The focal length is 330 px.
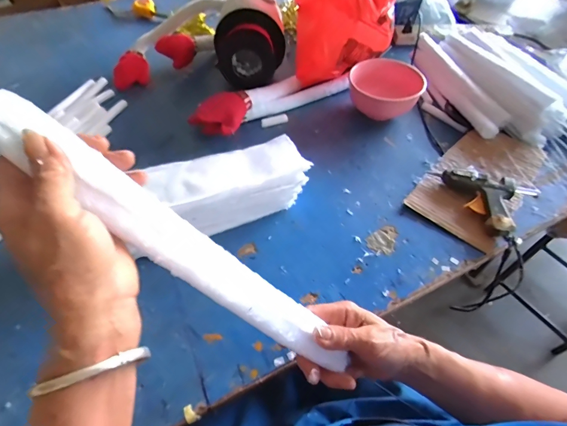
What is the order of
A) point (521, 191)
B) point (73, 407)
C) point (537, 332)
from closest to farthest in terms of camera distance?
point (73, 407), point (521, 191), point (537, 332)

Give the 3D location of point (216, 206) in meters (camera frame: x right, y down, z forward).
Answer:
(-0.099, -0.009, 0.496)

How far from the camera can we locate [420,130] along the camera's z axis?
676 mm

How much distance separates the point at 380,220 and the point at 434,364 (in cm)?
25.6

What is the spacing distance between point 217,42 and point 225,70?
0.06m

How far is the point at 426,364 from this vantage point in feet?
1.06

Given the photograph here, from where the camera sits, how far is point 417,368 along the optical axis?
0.32m

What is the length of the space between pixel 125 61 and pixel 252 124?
33.9 cm

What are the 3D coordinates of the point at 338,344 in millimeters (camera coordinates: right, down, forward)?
(48, 114, 291)

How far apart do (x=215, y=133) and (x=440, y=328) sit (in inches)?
40.52

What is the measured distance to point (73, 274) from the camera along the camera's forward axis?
174 millimetres

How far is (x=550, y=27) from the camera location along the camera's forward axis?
803 mm

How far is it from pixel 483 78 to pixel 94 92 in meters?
0.80

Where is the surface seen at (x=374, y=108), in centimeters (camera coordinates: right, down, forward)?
(17.9, -20.7, 66.0)

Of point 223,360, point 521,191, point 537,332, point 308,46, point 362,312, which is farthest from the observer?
point 537,332

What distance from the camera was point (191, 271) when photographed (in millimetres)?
240

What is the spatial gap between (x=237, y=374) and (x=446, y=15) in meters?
0.99

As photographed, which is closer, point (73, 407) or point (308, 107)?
point (73, 407)

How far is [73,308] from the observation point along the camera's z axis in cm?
17.5

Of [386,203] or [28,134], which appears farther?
[386,203]

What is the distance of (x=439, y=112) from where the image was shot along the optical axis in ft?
2.27

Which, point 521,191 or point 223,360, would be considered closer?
point 223,360

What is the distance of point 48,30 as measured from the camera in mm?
915
